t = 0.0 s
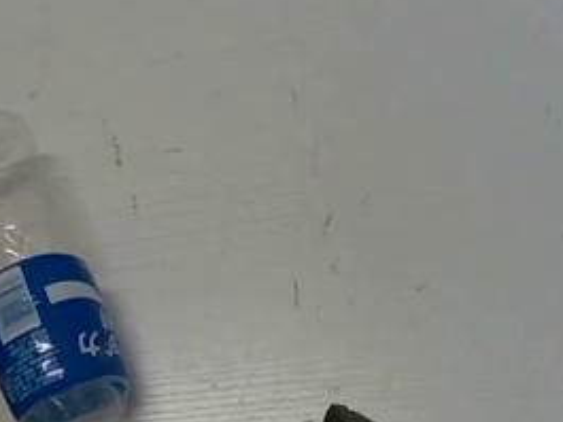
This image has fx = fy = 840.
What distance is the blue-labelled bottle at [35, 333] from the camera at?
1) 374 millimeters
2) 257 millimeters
1)
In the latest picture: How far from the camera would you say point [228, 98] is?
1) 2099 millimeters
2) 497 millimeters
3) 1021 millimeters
2)
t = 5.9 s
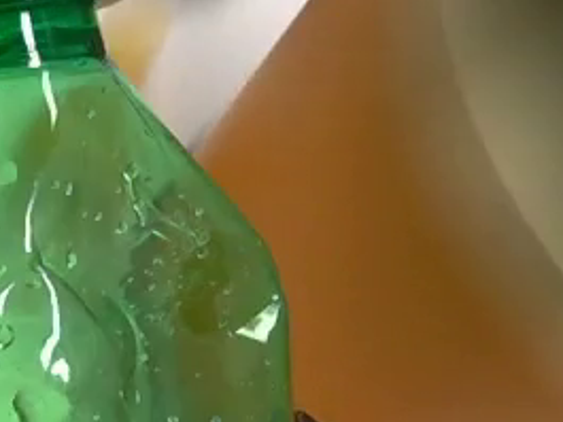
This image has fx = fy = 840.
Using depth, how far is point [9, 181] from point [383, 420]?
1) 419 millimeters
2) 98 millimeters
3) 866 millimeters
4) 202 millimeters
4)
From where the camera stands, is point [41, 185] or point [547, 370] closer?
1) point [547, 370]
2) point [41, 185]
2)
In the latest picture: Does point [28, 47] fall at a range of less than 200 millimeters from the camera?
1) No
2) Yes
2)
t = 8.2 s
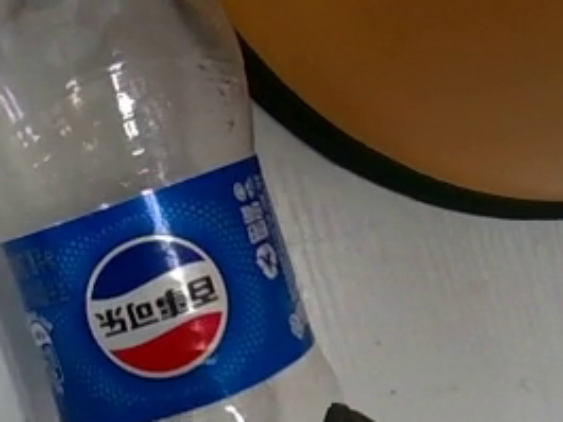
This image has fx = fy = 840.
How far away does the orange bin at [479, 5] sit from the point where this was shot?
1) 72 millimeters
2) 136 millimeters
2)
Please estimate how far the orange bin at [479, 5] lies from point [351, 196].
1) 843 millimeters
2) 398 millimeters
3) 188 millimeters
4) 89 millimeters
4)
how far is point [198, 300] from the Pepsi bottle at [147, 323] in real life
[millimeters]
11 millimeters
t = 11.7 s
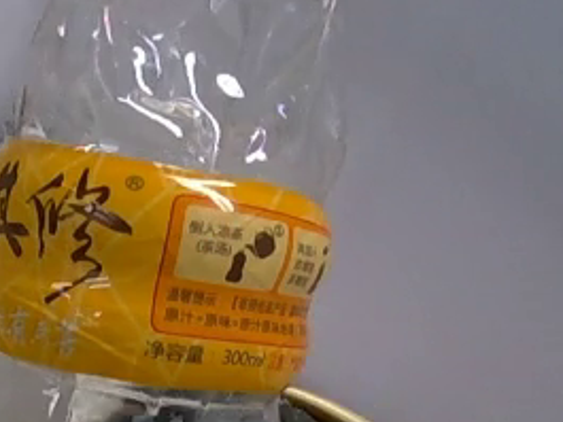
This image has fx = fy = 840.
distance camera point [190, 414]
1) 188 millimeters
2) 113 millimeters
2)
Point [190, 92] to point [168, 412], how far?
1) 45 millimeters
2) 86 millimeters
1)
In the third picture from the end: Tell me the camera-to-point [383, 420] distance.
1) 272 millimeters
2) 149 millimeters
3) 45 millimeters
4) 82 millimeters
1)
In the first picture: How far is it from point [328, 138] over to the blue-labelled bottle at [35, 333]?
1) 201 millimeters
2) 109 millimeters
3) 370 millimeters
1)
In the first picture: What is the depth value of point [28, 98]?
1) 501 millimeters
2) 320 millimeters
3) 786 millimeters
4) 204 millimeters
1)
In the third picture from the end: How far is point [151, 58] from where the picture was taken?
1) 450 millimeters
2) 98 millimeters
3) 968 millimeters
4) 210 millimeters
1)
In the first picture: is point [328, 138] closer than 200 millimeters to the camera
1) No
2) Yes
1)
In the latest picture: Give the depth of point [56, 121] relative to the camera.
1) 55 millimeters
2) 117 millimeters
2)
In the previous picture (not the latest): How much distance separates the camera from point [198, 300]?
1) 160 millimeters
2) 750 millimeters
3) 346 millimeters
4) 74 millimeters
1)
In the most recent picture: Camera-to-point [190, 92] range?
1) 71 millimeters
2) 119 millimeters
2)
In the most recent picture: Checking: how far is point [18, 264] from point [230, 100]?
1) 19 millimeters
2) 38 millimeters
2)
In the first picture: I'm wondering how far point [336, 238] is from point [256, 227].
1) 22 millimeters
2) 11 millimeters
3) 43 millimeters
3)
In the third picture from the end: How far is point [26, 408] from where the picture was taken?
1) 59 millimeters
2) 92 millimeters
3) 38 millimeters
2)
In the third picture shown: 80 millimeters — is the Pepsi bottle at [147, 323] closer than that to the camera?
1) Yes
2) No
2)
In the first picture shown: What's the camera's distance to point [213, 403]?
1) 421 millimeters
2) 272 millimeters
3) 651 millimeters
1)
